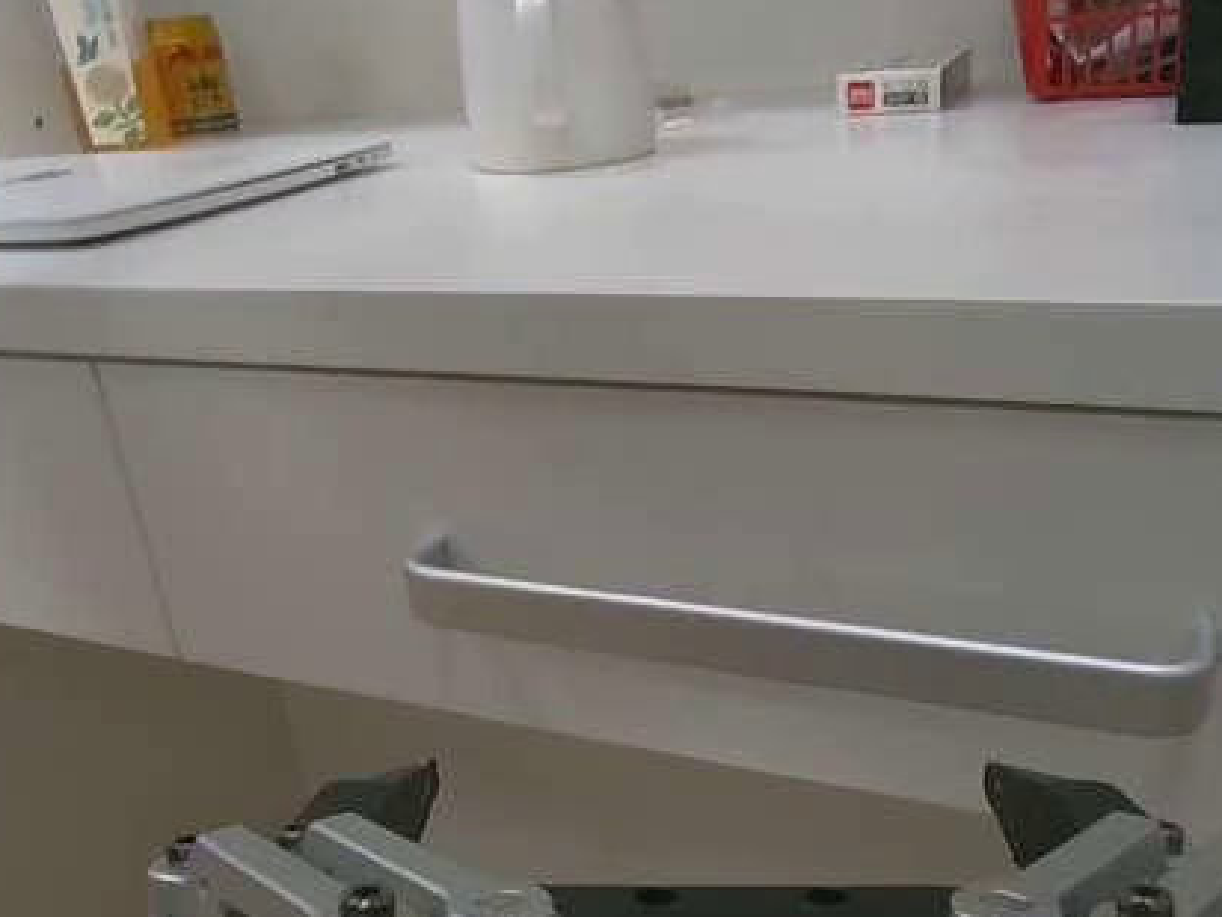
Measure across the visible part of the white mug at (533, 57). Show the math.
Real span ≈ 8.1 cm
Edge pixels: (464, 65), (641, 47)
Apparent span = √((641 − 464)² + (65 − 47)²) = 178 px
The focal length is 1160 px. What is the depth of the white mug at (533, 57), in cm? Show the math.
Depth = focal length × real span ÷ apparent span = 1160 × 8.1 ÷ 178 = 52.8 cm
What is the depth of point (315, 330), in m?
0.344
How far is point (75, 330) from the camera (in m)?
0.390
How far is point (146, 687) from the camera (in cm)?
102.8
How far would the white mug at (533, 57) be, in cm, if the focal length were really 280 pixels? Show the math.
Depth = focal length × real span ÷ apparent span = 280 × 8.1 ÷ 178 = 12.7 cm
